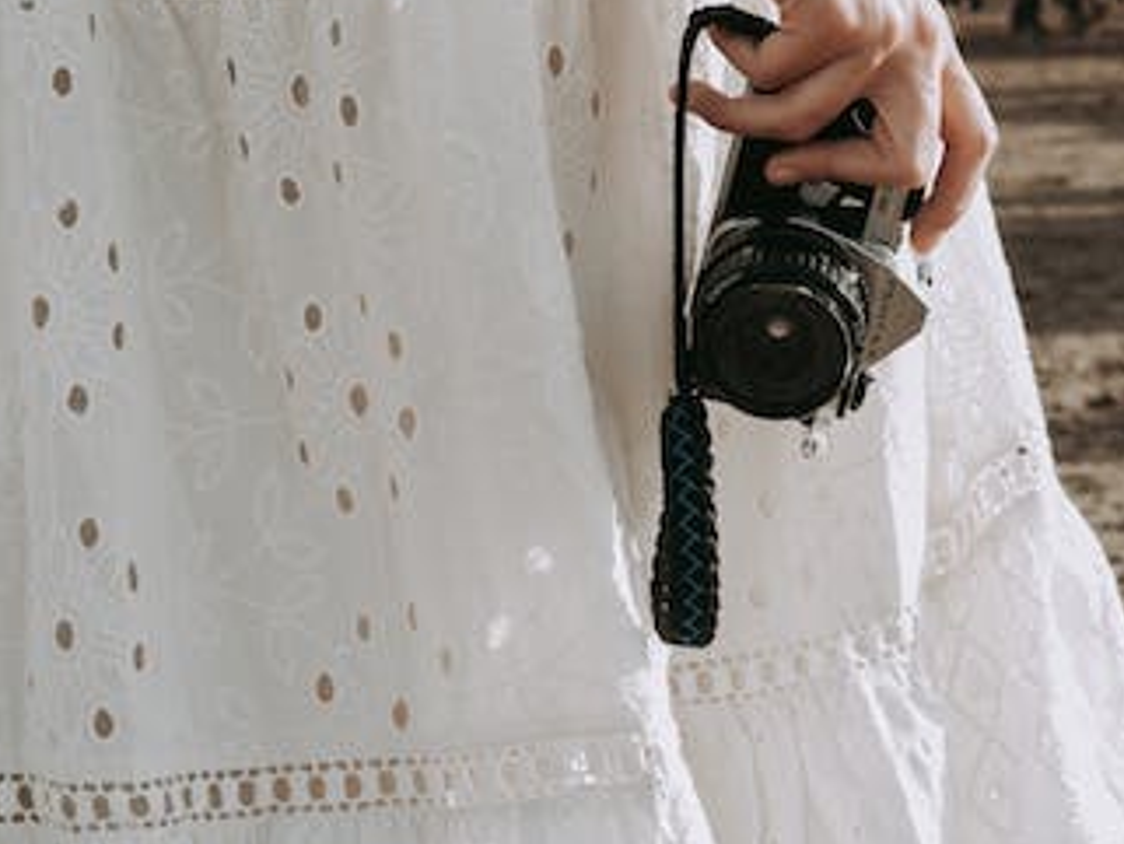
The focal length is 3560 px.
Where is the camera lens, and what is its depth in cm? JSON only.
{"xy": [779, 320], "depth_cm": 127.6}
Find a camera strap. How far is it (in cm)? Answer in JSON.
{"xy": [688, 411], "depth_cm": 131.5}
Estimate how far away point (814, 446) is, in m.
1.405
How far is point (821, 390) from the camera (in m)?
1.291
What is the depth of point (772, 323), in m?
1.276
